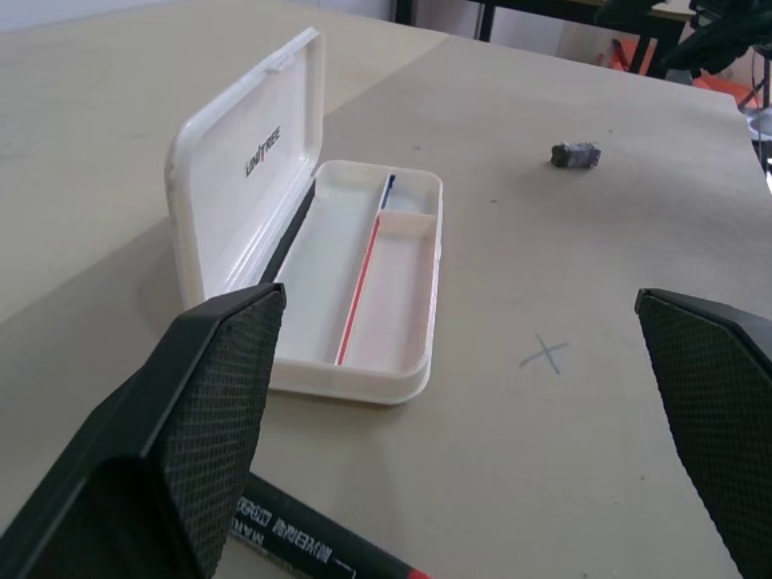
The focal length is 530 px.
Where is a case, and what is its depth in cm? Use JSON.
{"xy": [344, 232], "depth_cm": 30.5}
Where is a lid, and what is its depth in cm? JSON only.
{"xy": [242, 163], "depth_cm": 22.5}
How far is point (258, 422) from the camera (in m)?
0.09
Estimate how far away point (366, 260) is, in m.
0.28
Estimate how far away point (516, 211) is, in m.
0.36
